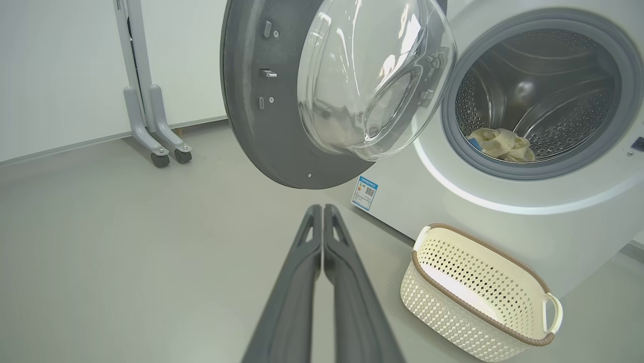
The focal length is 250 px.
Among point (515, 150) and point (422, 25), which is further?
point (515, 150)

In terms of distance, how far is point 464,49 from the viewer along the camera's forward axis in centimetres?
49.0

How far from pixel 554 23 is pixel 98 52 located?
1.142m

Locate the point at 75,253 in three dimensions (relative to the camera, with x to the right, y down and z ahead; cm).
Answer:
(-55.8, 17.2, 52.1)

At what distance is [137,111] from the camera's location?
2.838 feet

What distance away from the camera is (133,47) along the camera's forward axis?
75.2 centimetres

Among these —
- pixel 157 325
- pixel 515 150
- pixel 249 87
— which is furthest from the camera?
pixel 515 150

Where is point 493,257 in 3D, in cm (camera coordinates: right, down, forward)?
(41.3, 19.4, 57.7)

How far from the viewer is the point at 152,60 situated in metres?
0.803

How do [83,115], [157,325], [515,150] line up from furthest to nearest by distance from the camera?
[83,115] → [515,150] → [157,325]

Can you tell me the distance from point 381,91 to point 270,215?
525 mm

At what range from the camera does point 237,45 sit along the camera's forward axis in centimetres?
25.2

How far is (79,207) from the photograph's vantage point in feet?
2.065

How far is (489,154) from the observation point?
61.6cm

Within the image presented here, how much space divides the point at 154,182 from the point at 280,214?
425mm

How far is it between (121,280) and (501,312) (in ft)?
2.829

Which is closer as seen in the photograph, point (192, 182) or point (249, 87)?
point (249, 87)

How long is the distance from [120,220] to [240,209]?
306mm

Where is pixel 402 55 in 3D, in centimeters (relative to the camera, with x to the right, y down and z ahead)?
(10.5, -15.9, 31.6)

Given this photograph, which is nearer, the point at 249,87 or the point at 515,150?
the point at 249,87

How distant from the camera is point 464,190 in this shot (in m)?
0.595

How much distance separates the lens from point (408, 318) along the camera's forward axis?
537mm

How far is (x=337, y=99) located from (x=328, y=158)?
0.456ft
